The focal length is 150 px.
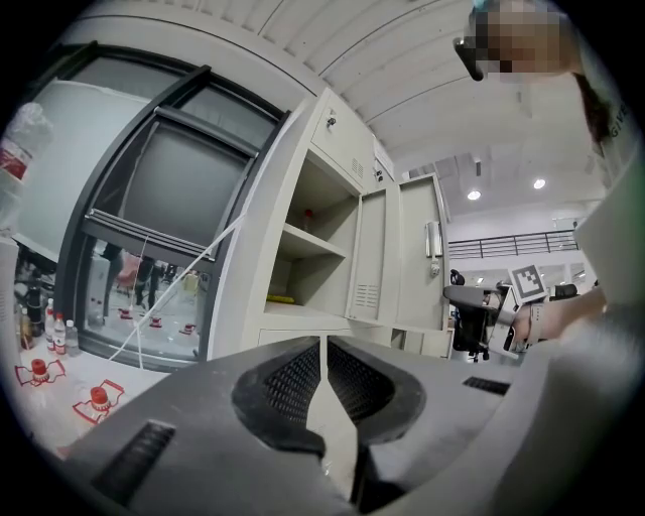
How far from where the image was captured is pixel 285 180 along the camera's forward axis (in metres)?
0.311

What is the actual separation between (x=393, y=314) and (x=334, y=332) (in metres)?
0.156

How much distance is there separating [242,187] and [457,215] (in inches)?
323.08

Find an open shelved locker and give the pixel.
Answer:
(312,252)

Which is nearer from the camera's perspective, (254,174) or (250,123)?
(254,174)

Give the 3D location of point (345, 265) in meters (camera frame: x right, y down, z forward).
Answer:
(0.073, 0.026, 0.499)

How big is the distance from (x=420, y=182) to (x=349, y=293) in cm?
39.4

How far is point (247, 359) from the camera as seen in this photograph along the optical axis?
0.224 feet

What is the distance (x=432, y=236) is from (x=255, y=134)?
1.603 metres

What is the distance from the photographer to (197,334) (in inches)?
39.36

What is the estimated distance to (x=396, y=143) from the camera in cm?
156.7

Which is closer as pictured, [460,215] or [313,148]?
[313,148]

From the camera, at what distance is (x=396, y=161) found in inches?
62.43

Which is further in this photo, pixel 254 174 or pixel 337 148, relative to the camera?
pixel 254 174

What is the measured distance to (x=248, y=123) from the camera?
3.443 ft

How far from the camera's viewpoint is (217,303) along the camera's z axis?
697 millimetres

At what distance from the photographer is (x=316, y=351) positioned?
0.322 ft

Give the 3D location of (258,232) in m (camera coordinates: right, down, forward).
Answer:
(-0.147, -0.058, 0.329)
